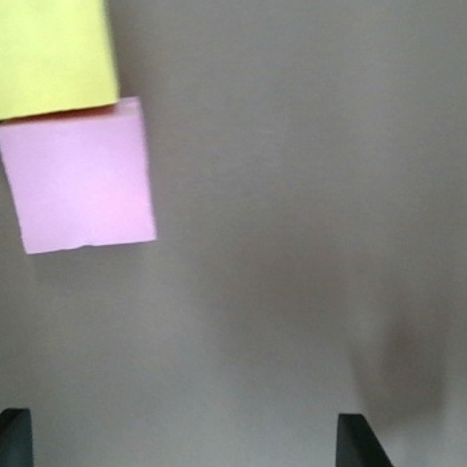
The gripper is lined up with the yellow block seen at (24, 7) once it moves 64 millimeters to the left and 150 millimeters up.
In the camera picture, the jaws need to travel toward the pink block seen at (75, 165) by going up.
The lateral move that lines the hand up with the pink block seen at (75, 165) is 53 millimeters to the left.
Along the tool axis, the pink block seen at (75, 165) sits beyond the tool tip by 74 millimeters.
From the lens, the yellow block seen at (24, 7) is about 199 millimeters away.
